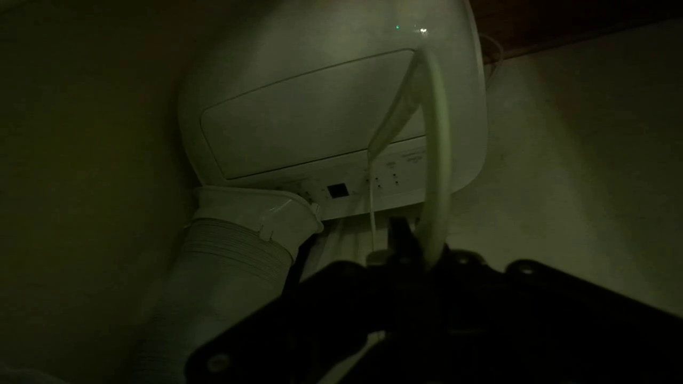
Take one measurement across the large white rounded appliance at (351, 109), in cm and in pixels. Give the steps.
Actual span ≈ 40.4 cm
Opposite edges: (178, 109), (485, 109)
Apparent span = 485 - 178 = 307 px
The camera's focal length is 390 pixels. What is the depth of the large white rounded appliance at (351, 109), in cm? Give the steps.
Depth = focal length × actual span / apparent span = 390 × 40.4 / 307 = 51.3 cm
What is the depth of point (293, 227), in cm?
53.8
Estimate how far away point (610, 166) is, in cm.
60.0
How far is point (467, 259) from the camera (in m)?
0.128
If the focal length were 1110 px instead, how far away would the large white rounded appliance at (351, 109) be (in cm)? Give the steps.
Depth = focal length × actual span / apparent span = 1110 × 40.4 / 307 = 146.1 cm
